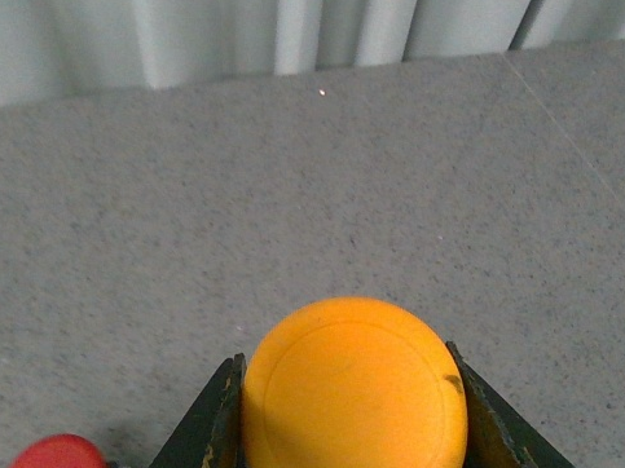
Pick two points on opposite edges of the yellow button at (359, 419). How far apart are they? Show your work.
True size ≈ 3.5 cm
Endpoints: (243, 419), (466, 419)
Apparent size = 466 − 243 = 223 px
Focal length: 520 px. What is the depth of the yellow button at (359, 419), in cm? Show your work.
Distance from the camera = focal length × true size ÷ apparent size = 520 × 3.5 ÷ 223 = 8.2 cm
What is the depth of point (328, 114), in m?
0.442
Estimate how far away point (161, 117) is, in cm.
42.4
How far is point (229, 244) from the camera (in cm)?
35.0
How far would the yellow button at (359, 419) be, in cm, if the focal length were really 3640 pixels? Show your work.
Distance from the camera = focal length × true size ÷ apparent size = 3640 × 3.5 ÷ 223 = 57.1 cm
